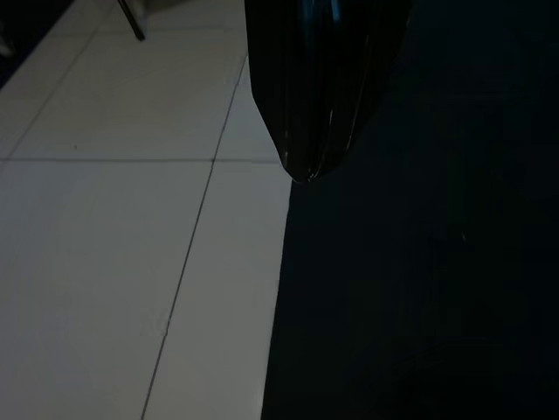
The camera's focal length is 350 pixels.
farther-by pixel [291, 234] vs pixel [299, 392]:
5.8 inches
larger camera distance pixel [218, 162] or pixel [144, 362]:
pixel [218, 162]
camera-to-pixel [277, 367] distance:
21.1 inches
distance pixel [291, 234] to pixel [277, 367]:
9.3 inches
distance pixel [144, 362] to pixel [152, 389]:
1.8 inches
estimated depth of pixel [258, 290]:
24.0 inches
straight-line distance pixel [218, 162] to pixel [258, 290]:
13.0 inches
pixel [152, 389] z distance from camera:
21.6 inches
